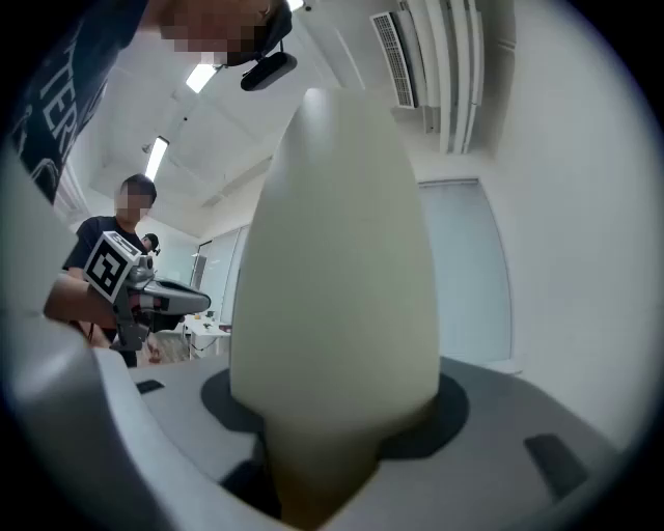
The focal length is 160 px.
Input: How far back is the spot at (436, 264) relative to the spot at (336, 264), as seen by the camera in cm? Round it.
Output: 101
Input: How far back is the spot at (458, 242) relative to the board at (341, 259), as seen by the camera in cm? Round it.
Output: 98
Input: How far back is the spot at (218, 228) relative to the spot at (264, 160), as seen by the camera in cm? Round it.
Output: 45
